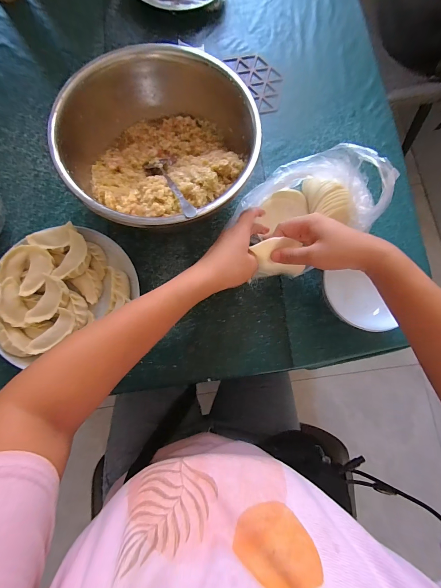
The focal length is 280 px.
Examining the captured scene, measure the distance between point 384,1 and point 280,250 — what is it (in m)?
1.132

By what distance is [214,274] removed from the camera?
0.312m

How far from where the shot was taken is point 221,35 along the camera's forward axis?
0.522 metres

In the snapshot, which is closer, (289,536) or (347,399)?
(289,536)

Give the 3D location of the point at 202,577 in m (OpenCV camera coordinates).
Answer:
(-0.012, 0.185, 0.184)

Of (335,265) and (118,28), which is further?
(118,28)

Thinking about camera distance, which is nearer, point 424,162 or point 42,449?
point 42,449

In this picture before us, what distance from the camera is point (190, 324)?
40.9 cm

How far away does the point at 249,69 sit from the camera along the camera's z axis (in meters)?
0.508

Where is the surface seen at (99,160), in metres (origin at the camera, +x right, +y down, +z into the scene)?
(-0.180, -0.199, 0.421)

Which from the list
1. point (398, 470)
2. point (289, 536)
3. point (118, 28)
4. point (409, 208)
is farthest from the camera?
point (398, 470)

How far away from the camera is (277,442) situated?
1.563 ft

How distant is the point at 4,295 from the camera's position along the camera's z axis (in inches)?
13.93

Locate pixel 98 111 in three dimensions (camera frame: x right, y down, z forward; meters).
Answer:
(-0.172, -0.258, 0.400)

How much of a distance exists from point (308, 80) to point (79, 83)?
0.397 metres

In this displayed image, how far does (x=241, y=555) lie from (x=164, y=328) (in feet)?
0.641

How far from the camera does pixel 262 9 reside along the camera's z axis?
54.2cm

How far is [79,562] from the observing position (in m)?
0.193

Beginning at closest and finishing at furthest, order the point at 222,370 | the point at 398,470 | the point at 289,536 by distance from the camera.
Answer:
1. the point at 289,536
2. the point at 222,370
3. the point at 398,470

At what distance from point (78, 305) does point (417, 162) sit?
4.975ft

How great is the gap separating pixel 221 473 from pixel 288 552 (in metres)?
0.082

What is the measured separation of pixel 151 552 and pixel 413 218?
0.529 m

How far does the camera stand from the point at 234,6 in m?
0.537
